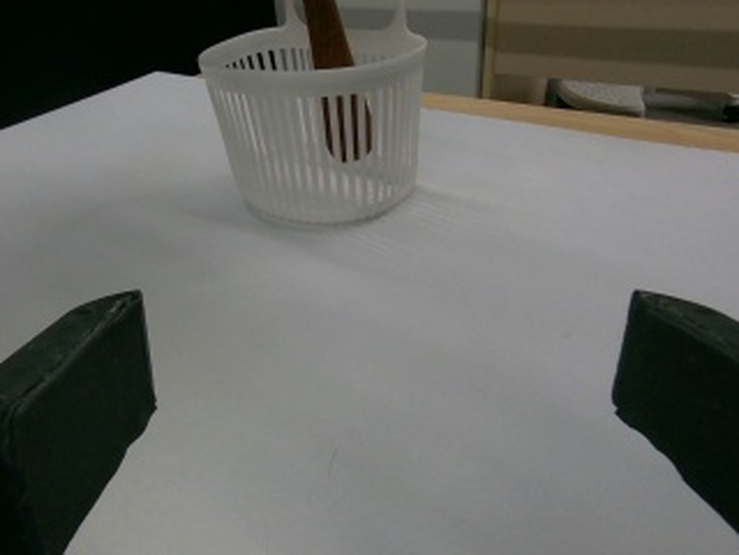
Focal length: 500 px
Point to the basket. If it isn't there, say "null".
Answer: 319,128
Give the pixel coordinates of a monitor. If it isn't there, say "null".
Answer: null
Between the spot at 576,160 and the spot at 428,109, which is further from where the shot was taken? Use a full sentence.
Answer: Measured from the camera, the farther of the spot at 428,109 and the spot at 576,160 is the spot at 428,109.
